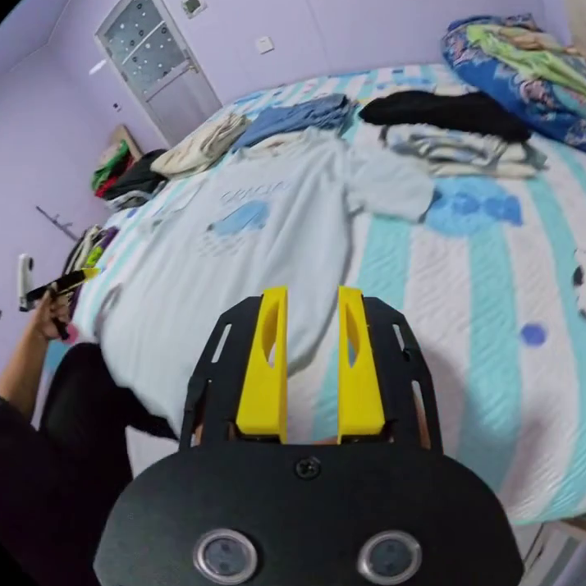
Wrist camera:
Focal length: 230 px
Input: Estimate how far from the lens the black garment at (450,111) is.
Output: 27.8 cm
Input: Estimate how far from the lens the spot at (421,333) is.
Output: 22.0 cm
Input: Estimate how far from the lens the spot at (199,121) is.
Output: 161.0 cm
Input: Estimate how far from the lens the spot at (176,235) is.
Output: 53.6 cm
